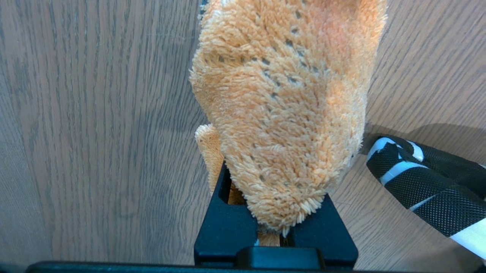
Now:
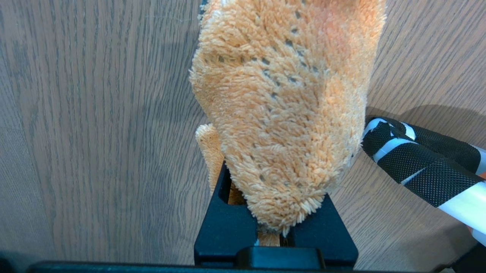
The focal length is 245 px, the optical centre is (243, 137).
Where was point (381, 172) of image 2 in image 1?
[387, 190]
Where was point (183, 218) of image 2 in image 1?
[184, 233]
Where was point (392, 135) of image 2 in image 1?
[400, 158]
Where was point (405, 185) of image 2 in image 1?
[414, 211]
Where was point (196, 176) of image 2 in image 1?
[198, 192]
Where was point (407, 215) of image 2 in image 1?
[413, 232]
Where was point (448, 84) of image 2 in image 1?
[457, 103]
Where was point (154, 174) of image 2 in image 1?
[155, 190]
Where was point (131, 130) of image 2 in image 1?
[132, 146]
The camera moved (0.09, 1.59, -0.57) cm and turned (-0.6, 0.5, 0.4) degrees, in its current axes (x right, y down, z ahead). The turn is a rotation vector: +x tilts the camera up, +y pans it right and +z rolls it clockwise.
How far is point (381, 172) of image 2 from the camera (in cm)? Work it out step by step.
Match in image 1: (387, 190)
Lens distortion: small
Corrected for the turn = (387, 190) rotated by (0.6, -0.5, -0.4) degrees = (384, 186)
Shift in y = 186 - 172 = 14 px
Pixels from centre = 186 - 137 = 49 px
Depth = (focal length * move down - pixels from centre * move ahead) / shift = (245 * 1.59 - 49 * (-0.57)) / 14 = (389.55 - (-27.93)) / 14 = 417.48 / 14 = 29.8 cm
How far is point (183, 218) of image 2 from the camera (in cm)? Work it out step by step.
Match in image 1: (184, 233)
Lens distortion: small
Corrected for the turn = (184, 233) rotated by (0.6, -0.5, -0.4) degrees = (183, 231)
Shift in y = 231 - 218 = 13 px
Pixels from centre = 231 - 137 = 94 px
Depth = (focal length * move down - pixels from centre * move ahead) / shift = (245 * 1.59 - 94 * (-0.57)) / 13 = (389.55 - (-53.58)) / 13 = 443.13 / 13 = 34.1 cm
